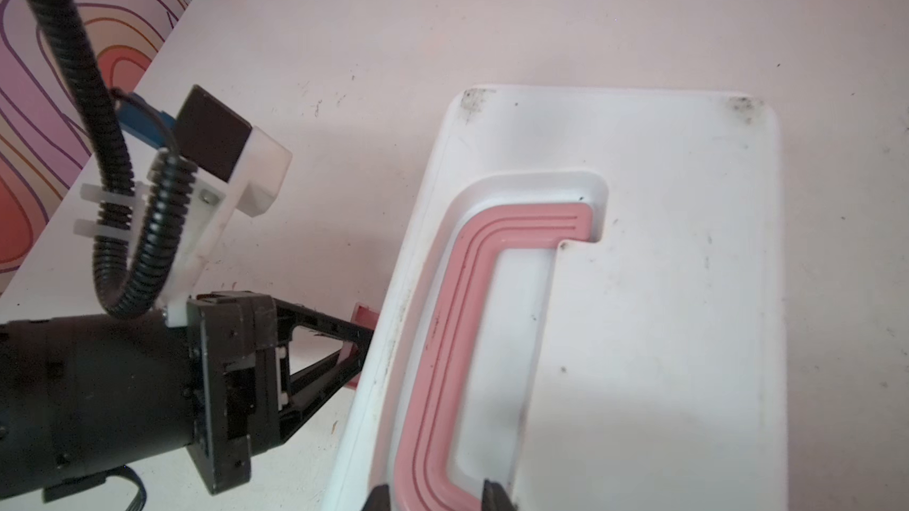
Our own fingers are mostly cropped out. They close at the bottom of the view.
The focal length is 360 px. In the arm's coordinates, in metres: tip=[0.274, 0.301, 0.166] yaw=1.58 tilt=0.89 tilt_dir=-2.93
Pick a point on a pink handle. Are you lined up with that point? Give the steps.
Pink handle: pixel (438, 370)
Spot straight below the gripper: (451, 492)
Error right in the image ≈ -0.004 m
Error up in the image ≈ 0.041 m
Image right, in the arm's axes = (cos(yaw), sin(yaw)) = (cos(1.58), sin(1.58)) = (-0.009, 1.000)
Image up, in the arm's axes = (-sin(yaw), cos(yaw)) = (-1.000, -0.009)
Move = error right · image right + error up · image up = -0.004 · (-0.009, 1.000) + 0.041 · (-1.000, -0.009) = (-0.041, -0.004) m
Target = tip + move = (0.274, 0.301) + (-0.041, -0.004) = (0.233, 0.297) m
Length of the move = √((-0.041)² + (-0.004)²) = 0.041 m
Lined up (within 0.02 m)? 0.041 ≥ 0.02, so no
